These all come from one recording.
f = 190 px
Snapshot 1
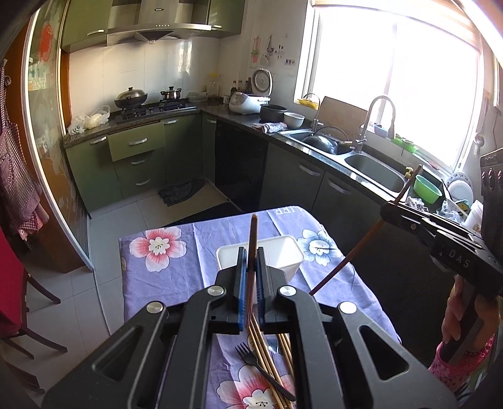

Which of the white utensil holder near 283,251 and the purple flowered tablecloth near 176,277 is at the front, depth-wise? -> white utensil holder
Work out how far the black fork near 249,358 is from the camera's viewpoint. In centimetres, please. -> 29.0
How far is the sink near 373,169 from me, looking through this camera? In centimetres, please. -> 100.9
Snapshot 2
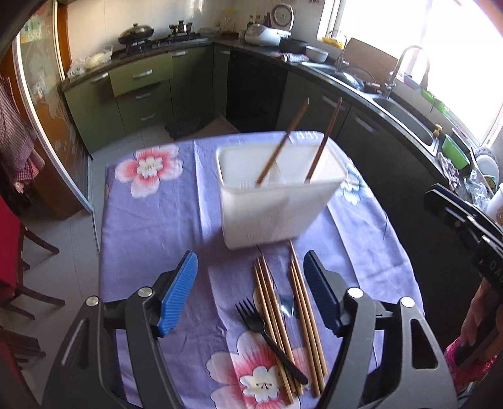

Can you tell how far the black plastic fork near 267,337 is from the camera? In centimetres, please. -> 22.6
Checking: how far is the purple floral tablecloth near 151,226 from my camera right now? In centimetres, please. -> 30.6
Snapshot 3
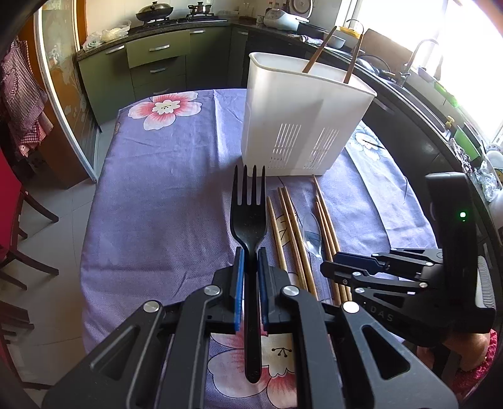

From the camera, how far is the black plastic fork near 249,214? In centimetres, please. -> 13.5
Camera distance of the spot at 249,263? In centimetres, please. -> 11.7
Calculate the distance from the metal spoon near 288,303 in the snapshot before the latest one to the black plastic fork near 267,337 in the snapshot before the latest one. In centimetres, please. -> 6.0
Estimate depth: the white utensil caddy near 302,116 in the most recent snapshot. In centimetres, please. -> 18.3
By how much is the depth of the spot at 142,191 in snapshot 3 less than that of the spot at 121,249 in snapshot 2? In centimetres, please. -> 3.9
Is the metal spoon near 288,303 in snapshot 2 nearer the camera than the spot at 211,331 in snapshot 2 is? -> no
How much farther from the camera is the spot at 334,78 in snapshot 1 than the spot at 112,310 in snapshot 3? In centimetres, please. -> 103.7
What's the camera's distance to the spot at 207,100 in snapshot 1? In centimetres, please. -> 194.7
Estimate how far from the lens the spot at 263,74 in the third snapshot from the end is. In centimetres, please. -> 136.3
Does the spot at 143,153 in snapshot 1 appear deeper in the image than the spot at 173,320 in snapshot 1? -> yes
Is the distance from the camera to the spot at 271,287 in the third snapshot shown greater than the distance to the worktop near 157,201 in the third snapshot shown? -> no
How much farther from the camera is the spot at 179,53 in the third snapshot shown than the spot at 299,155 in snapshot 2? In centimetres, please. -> 81.2
